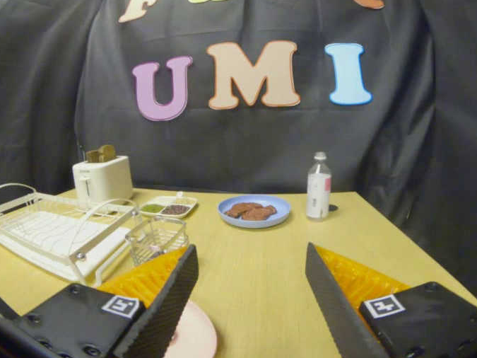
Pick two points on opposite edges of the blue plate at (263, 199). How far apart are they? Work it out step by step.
Real size ≈ 19.4 cm
Edges: (219, 211), (290, 211)
Size in the image = 290 - 219 = 71 px
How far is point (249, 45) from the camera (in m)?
0.81
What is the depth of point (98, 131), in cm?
88.0
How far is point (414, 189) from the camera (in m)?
0.77
